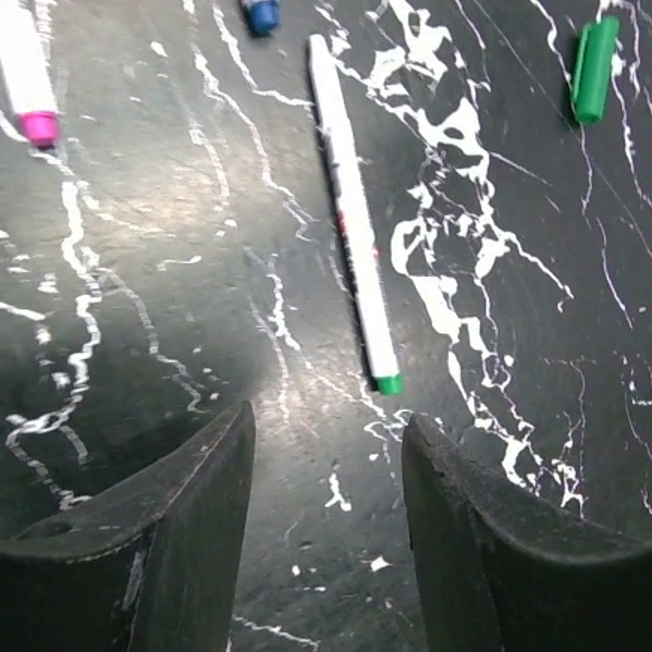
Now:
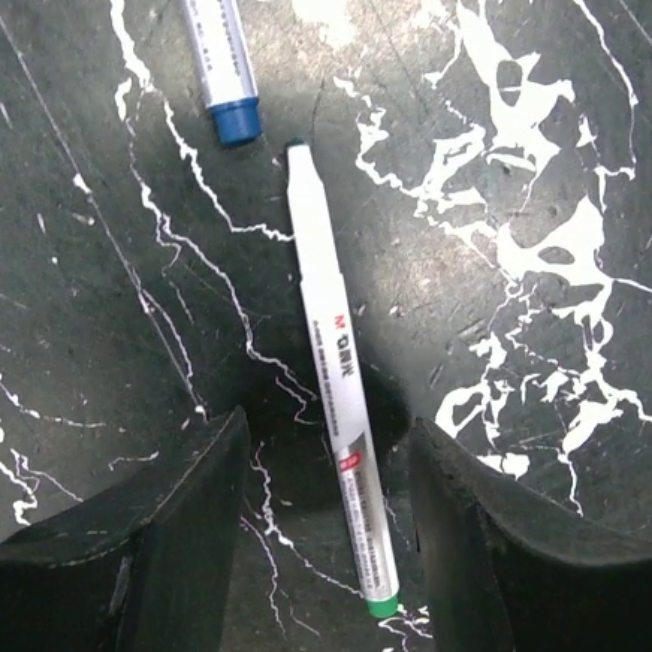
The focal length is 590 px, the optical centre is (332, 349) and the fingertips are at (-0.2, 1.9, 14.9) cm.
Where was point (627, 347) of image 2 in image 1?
[504, 201]
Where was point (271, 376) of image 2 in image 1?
[280, 200]
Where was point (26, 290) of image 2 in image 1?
[112, 119]
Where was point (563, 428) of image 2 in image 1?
[474, 258]
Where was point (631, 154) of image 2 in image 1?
[486, 76]
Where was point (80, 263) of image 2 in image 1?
[153, 103]
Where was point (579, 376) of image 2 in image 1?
[478, 218]
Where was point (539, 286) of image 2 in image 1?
[446, 152]
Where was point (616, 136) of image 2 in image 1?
[476, 64]
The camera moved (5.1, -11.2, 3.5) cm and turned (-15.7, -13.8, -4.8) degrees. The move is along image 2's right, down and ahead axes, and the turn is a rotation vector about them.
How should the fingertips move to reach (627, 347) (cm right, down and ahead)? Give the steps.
Same point in image 1: (504, 201)
Lens distortion: small
With the camera's turn undone = (504, 201) rotated by (15.7, 13.8, 4.8) degrees = (731, 6)
Disparity in y = 6 - 347 = -341 px
Pixels from centre = 6 - 349 = -343 px
Depth = (focal length · move down - pixels from centre · move ahead) / disparity = (590 · (-11.2) - (-343) · 3.5) / (-341) = (-6608 - (-1200.5)) / (-341) = -5407.5 / (-341) = 15.9 cm
Right of the camera = (x - centre x) · depth / focal length = (627 - 332) · 15.9 / 590 = 8.0 cm
Down from the camera = (y - centre y) · depth / focal length = (347 - 349) · 15.9 / 590 = -0.1 cm
Offset = (right, down, depth) - fingertips = (8.0, -0.1, 15.9) - (-0.2, 1.9, 14.9) = (8.2, -2.0, 1.0) cm
Would the fingertips close on that exact spot? no
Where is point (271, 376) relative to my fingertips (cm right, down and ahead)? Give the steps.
Same point in image 1: (280, 200)
Lens distortion: small
With the camera's turn undone = (280, 200) rotated by (15.7, 13.8, 4.8) degrees = (448, 9)
Disparity in y = 9 - 376 = -367 px
Pixels from centre = 9 - 349 = -340 px
Depth = (focal length · move down - pixels from centre · move ahead) / disparity = (590 · (-11.2) - (-340) · 3.5) / (-367) = (-6608 - (-1190)) / (-367) = -5418 / (-367) = 14.8 cm
Right of the camera = (x - centre x) · depth / focal length = (271 - 332) · 14.8 / 590 = -1.5 cm
Down from the camera = (y - centre y) · depth / focal length = (376 - 349) · 14.8 / 590 = 0.7 cm
Offset = (right, down, depth) - fingertips = (-1.5, 0.7, 14.8) - (-0.2, 1.9, 14.9) = (-1.3, -1.2, -0.1) cm
Would the fingertips close on that exact spot? maybe
